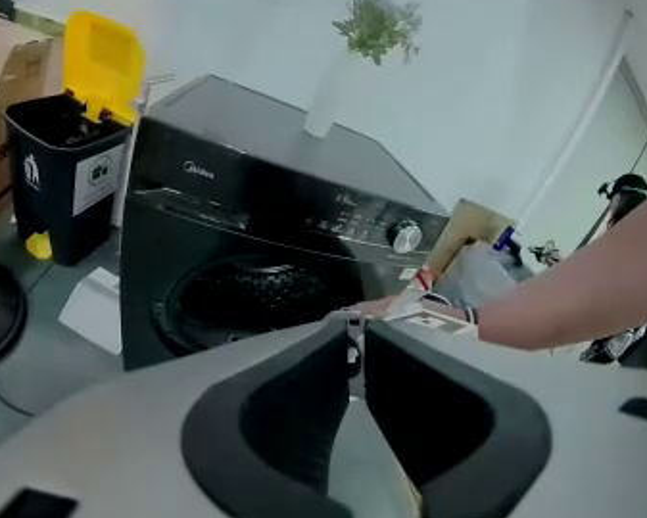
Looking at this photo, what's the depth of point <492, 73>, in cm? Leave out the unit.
102.5

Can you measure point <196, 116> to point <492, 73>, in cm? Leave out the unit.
133.5

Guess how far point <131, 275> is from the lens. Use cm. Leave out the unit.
51.0

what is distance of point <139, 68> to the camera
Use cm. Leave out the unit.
75.0

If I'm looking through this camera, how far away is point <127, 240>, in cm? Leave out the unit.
45.9

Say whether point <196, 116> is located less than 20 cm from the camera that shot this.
no

